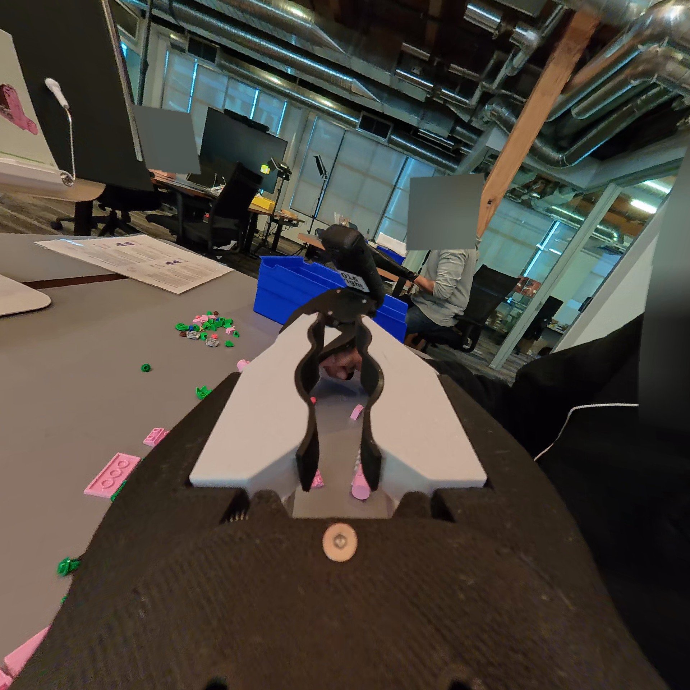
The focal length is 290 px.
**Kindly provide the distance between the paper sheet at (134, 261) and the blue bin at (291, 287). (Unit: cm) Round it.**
30 centimeters.

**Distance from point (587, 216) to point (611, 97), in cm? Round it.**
140 centimeters.

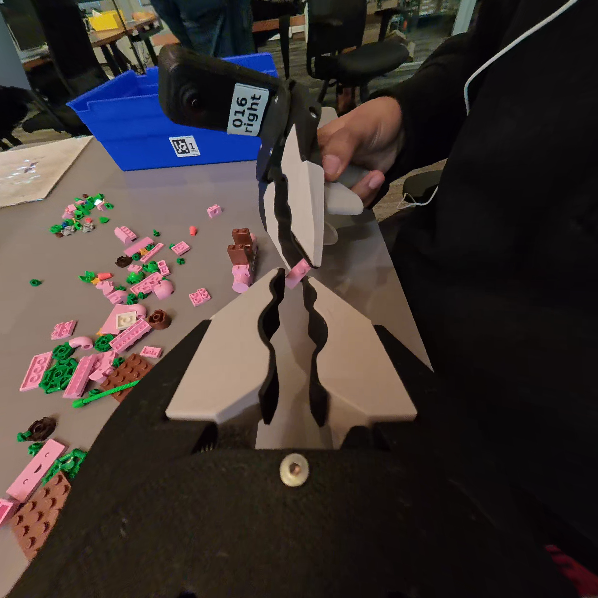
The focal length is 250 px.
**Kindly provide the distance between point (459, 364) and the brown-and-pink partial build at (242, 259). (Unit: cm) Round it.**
20 centimeters.

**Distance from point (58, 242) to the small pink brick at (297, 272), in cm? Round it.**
37 centimeters.

